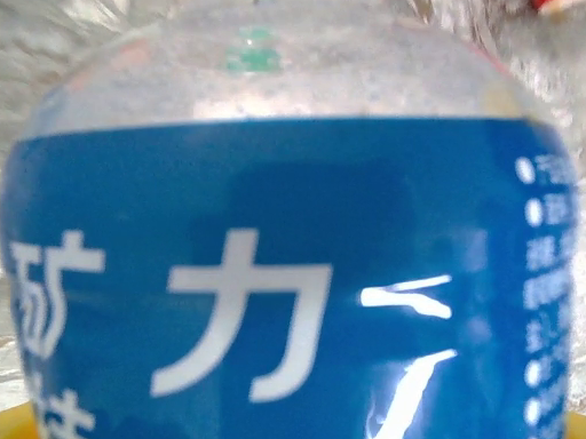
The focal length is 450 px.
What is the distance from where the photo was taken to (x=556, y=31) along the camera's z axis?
28.7 centimetres

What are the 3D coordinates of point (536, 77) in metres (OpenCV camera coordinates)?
(0.151, -0.089, 0.283)

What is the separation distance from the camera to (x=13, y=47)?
0.707 feet

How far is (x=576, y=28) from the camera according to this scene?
0.953 feet

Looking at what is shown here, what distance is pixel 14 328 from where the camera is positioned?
215 mm

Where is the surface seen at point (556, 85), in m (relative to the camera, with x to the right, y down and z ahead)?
(0.166, -0.085, 0.286)

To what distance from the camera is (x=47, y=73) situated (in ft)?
0.72

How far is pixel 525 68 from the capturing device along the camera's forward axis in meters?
0.28

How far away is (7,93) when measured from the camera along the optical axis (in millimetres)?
214

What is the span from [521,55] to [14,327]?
0.32 meters

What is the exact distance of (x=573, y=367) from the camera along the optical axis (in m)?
0.28

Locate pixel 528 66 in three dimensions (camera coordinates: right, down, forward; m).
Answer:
(0.146, -0.095, 0.281)

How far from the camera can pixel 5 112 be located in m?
0.21
